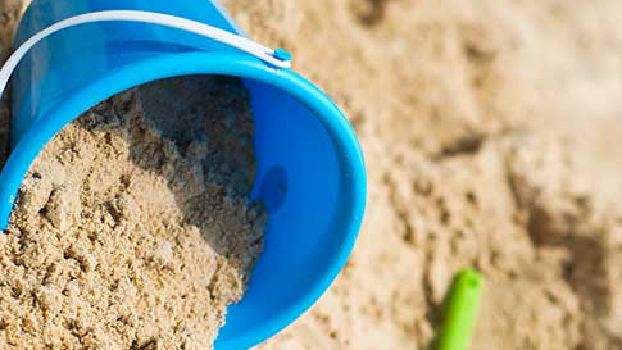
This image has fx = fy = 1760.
- Which one is more distant from the lens: the blue plastic bucket seen at (182, 41) or point (394, 336)?
- point (394, 336)
- Can you measure point (398, 176) to the bucket rim seen at (195, 68)?
- 23.7cm
- Looking at this photo, what's the depth of the bucket rim seen at (195, 68)?
- 71.9cm
- What is the depth value of point (466, 309)?
- 92.0cm
- Taking depth into account, what's the distance between the blue plastic bucket seen at (182, 41) and point (394, 336)?
- 23.1cm
- Need the closer of point (398, 176) and point (94, 145) to the camera.
- point (94, 145)
